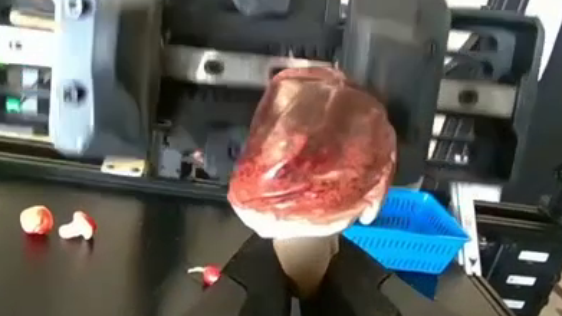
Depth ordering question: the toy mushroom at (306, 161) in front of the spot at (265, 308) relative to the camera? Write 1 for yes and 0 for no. 0
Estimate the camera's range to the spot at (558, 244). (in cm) 69.4 cm
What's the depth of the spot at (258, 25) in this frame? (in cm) 14.3 cm
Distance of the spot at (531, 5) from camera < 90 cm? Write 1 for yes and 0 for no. 1
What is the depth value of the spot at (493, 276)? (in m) 0.682 m
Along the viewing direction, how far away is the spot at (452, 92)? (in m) 0.149 m
